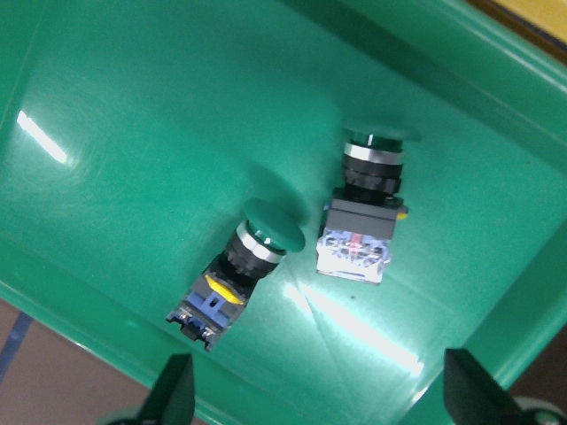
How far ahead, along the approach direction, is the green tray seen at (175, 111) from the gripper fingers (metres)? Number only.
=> 0.076
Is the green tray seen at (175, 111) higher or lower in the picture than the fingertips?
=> higher
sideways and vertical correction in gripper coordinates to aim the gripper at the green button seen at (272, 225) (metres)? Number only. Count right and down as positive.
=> -0.018, -0.046
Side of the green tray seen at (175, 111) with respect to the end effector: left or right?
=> left
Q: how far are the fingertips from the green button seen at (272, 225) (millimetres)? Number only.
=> 70
